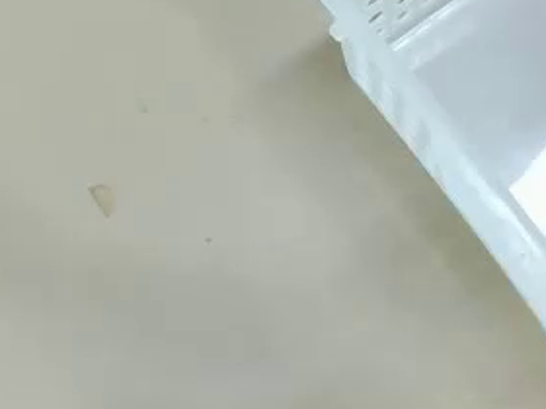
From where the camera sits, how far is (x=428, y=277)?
0.795ft

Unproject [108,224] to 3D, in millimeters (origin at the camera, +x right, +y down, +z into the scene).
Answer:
(-61, 7, 254)

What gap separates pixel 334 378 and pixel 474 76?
121mm

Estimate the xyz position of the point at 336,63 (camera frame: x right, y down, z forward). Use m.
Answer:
(0.024, -0.053, 0.259)

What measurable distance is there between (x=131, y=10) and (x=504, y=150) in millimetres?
152

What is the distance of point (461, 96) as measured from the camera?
25.0 centimetres

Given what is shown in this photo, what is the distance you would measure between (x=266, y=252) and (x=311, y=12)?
9.3 cm

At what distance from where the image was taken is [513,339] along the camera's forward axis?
236mm

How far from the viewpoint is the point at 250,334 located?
0.24m

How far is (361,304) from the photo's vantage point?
0.24 m

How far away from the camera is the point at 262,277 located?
0.25 meters

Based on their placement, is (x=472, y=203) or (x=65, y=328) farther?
(x=65, y=328)

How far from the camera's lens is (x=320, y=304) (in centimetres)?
24.4

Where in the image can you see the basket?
(451,129)

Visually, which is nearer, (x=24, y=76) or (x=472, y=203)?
(x=472, y=203)

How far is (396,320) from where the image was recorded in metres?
0.24

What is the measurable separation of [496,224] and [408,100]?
1.70 inches

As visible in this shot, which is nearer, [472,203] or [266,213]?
[472,203]
